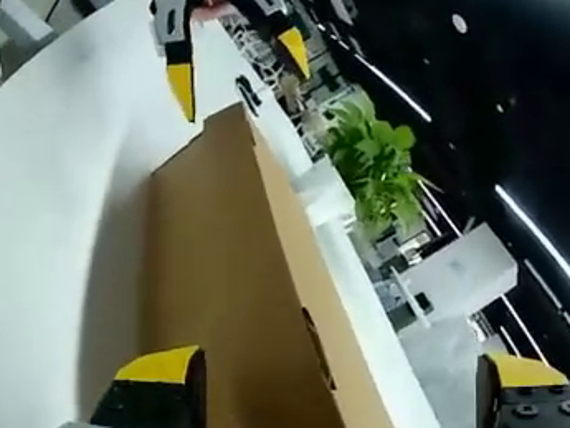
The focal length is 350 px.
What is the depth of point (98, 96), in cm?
26.5
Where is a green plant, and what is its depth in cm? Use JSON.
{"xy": [370, 156], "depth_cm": 79.9}
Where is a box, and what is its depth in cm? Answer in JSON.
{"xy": [238, 283], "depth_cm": 17.4}
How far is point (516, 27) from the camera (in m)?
2.388
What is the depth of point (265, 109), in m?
1.253
